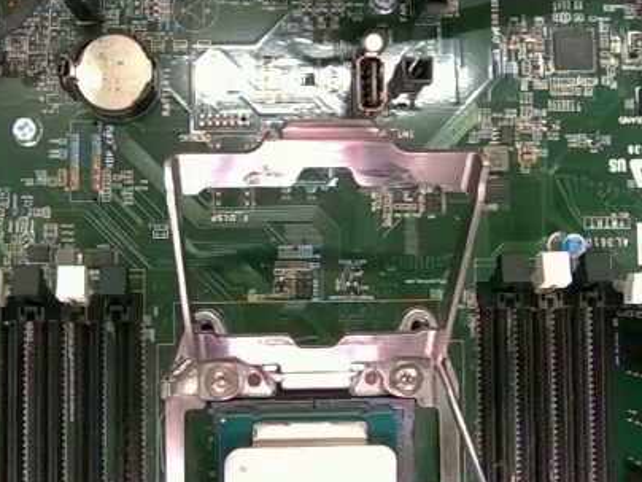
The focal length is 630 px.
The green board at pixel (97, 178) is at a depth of 16.3 cm.
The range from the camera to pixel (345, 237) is 16.7 cm.
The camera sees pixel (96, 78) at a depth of 15.9 cm.
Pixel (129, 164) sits 16.4 cm from the camera.
